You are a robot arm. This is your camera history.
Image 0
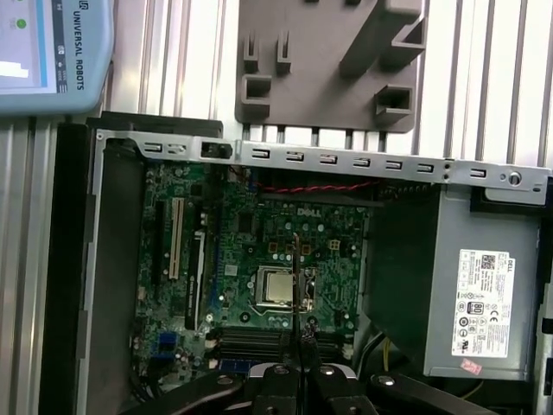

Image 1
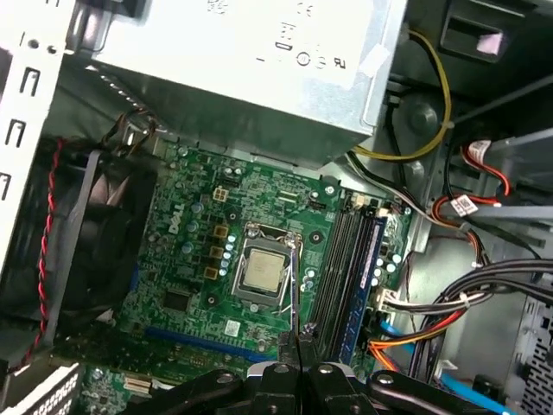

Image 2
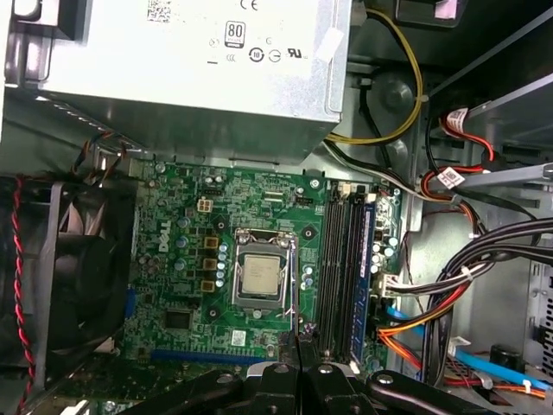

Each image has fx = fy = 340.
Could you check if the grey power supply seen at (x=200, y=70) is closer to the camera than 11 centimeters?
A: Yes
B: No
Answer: B
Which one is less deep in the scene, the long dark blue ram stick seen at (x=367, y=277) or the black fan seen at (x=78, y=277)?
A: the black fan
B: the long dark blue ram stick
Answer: A
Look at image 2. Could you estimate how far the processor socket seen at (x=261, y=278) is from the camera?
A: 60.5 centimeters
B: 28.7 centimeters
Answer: B
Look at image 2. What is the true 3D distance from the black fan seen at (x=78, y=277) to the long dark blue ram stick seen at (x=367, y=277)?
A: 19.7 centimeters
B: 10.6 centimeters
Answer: A
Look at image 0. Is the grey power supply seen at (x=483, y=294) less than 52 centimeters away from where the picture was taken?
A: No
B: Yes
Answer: B
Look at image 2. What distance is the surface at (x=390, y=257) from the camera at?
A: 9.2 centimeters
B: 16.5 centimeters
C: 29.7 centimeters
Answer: C
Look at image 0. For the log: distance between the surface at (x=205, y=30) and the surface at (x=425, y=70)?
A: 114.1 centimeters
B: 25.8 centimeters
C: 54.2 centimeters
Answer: B
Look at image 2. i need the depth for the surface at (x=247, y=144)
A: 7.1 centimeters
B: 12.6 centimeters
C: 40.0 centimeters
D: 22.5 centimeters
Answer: D
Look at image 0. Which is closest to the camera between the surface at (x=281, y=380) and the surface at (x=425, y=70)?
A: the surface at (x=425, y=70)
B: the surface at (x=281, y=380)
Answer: B
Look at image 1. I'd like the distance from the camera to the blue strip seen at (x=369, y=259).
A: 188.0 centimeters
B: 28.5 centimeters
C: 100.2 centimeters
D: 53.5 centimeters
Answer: B
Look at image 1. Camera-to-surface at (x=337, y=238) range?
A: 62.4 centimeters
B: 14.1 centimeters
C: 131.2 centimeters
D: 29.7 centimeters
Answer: D
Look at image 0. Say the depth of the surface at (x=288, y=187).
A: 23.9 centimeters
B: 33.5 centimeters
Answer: A
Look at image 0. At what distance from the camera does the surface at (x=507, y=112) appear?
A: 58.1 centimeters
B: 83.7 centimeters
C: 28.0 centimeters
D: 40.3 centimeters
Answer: D
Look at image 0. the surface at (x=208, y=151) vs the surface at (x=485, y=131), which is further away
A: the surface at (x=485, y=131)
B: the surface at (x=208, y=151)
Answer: A
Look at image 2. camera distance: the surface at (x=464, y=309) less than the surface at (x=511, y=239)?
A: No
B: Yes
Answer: A
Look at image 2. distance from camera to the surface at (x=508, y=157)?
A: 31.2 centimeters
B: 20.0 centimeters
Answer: A
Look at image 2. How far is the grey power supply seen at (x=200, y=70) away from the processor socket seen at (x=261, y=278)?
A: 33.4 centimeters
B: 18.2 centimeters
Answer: B
